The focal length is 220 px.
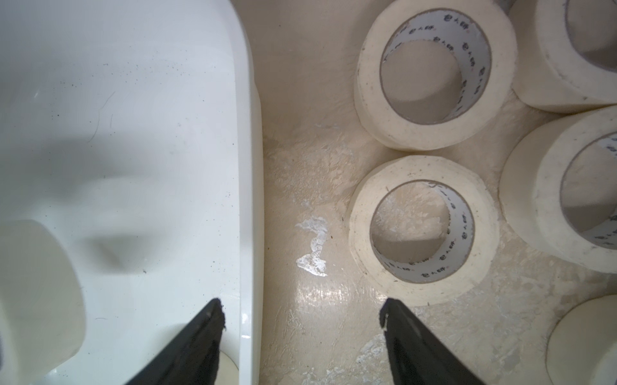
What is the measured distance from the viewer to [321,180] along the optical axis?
22.2cm

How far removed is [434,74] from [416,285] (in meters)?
0.177

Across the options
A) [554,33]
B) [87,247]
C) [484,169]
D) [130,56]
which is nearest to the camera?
[554,33]

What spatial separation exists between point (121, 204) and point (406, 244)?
31.9 cm

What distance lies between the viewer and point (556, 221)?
0.164 m

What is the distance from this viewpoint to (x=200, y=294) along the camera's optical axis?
9.77 inches

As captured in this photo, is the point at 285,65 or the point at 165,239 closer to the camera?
the point at 285,65

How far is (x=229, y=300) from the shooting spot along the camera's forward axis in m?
0.243

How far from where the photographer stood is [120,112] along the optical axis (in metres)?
0.244

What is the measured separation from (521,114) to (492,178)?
0.188ft

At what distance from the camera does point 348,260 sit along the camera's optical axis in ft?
0.734

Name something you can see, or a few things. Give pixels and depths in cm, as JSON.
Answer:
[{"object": "desk", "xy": [300, 166], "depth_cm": 22.4}]

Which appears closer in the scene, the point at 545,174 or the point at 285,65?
the point at 545,174

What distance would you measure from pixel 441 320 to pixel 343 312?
9.6cm

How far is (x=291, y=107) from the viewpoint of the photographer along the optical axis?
0.221 m

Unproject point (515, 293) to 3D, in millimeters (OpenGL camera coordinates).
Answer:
(199, -90, -204)

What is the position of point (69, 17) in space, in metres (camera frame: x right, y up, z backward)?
(-0.199, 0.137, -0.182)

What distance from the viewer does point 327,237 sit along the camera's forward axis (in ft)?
0.738
